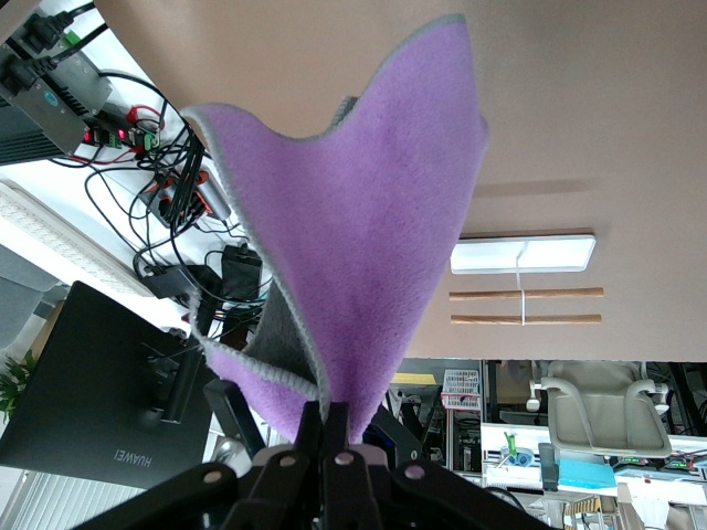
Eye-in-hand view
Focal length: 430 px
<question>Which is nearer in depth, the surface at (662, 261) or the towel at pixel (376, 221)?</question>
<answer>The towel at pixel (376, 221).</answer>
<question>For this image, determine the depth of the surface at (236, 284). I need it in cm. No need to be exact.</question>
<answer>88 centimetres.</answer>
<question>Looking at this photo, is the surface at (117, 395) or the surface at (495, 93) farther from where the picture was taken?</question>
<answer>The surface at (117, 395).</answer>
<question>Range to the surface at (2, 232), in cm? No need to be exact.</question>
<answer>89 centimetres.</answer>
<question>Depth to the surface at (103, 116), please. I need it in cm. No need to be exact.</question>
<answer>57 centimetres.</answer>
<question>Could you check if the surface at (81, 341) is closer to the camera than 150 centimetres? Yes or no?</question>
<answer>Yes.</answer>
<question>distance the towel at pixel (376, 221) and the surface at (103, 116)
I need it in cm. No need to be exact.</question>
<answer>55 centimetres.</answer>
